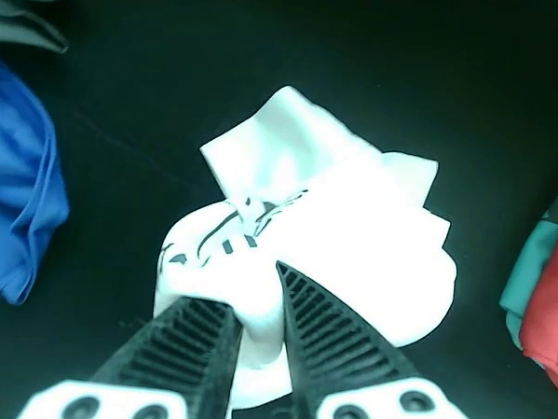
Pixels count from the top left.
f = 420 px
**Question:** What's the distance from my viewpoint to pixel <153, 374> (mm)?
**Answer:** 87 mm

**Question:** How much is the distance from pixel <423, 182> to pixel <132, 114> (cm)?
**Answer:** 21.3 cm

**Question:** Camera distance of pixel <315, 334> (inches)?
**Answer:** 3.9 in

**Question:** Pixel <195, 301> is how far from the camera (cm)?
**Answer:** 11.2 cm

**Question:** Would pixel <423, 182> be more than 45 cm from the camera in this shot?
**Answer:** no

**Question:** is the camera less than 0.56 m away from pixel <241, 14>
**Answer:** yes

